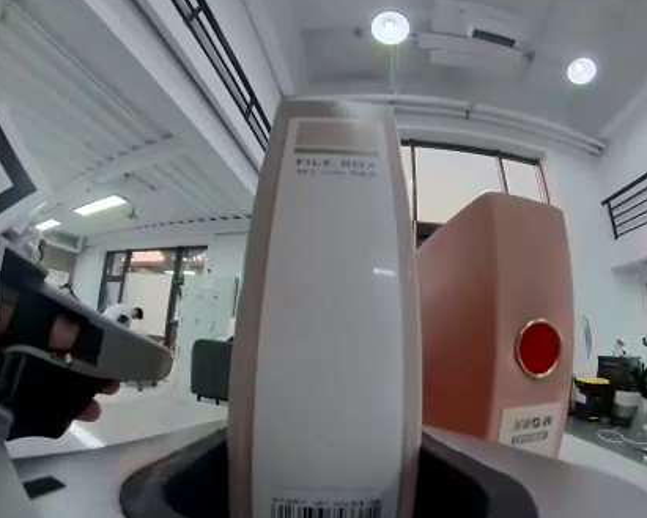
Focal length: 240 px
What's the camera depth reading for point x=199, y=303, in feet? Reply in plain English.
Point x=199, y=303 is at a depth of 10.3 ft.
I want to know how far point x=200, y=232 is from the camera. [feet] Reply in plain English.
The estimated depth of point x=200, y=232 from the camera is 12.9 ft.
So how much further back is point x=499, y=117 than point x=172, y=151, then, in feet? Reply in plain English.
The depth offset of point x=499, y=117 relative to point x=172, y=151 is 4.8 ft.
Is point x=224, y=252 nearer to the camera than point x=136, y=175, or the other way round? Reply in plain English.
Weighing point x=136, y=175 against point x=224, y=252 for camera distance, the nearer is point x=136, y=175.
